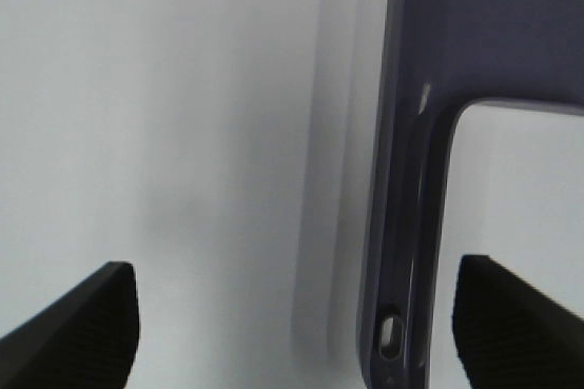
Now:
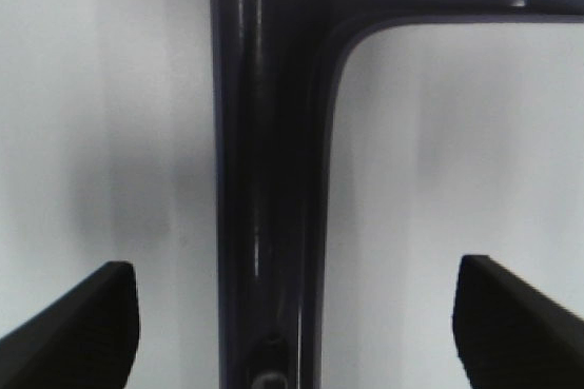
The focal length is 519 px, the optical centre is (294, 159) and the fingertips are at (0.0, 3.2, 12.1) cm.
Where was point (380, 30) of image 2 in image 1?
[471, 105]
